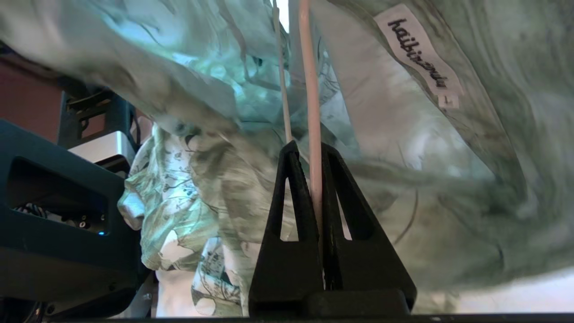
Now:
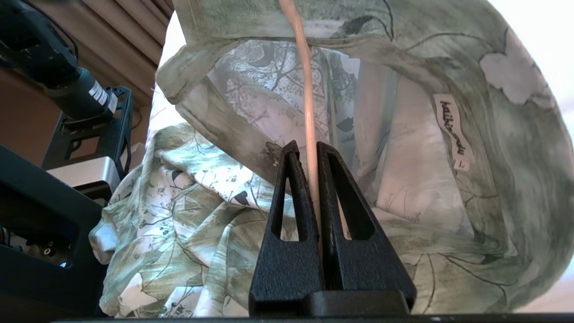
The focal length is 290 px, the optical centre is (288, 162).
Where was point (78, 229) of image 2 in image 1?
[107, 200]
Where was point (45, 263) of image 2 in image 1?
[86, 232]
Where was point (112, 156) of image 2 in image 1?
[123, 130]
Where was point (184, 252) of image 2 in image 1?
[211, 209]
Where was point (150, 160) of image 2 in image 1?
[159, 129]
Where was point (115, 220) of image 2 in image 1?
[139, 190]
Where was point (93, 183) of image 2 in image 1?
[110, 158]
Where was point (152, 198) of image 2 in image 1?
[171, 164]
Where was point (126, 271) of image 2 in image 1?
[159, 231]
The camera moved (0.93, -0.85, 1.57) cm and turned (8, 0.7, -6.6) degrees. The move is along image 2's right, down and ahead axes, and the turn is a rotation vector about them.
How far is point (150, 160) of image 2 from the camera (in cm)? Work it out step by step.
In image 1: (159, 129)
Lens distortion: small
With the camera's turn undone = (159, 129) rotated by (-8, -0.7, 6.6) degrees = (158, 155)
Parallax in x = 158 - 150 = 8 px, too small to triangulate
Depth: about 40.0 cm
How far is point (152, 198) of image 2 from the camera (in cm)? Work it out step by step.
In image 1: (171, 164)
Lens distortion: small
With the camera's turn undone = (171, 164) rotated by (-8, -0.7, 6.6) degrees = (164, 191)
Parallax in x = 164 - 152 = 12 px
Pixels from centre = 164 - 288 = -124 px
Depth = (focal length * move right - pixels from centre * move ahead) / parallax = (290 * 0.93 - (-124) * 1.57) / 12 = (269.7 - (-194.68)) / 12 = 464.38 / 12 = 38.7 cm
